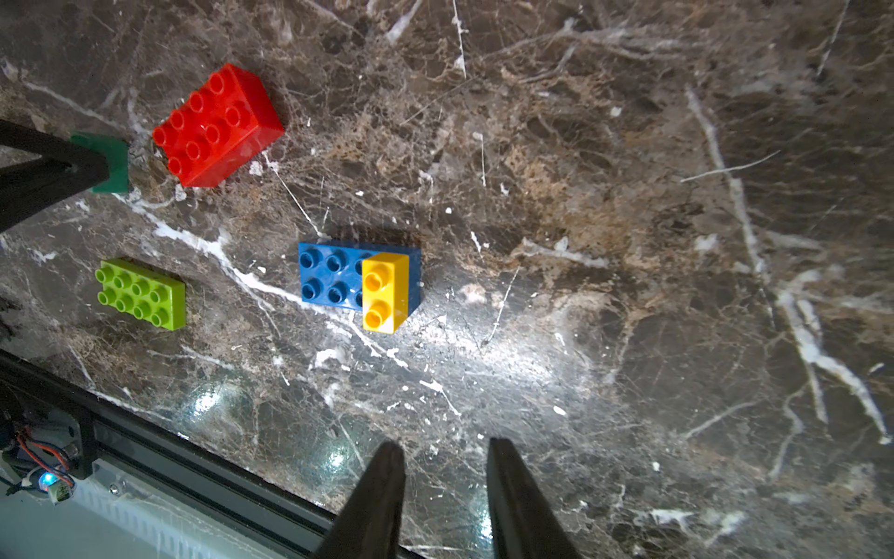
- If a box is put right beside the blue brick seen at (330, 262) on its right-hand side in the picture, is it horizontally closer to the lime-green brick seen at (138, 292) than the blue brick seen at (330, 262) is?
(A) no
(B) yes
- A
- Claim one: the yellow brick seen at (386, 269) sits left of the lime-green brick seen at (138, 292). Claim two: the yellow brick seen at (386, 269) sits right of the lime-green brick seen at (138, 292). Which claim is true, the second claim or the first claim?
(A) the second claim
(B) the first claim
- A
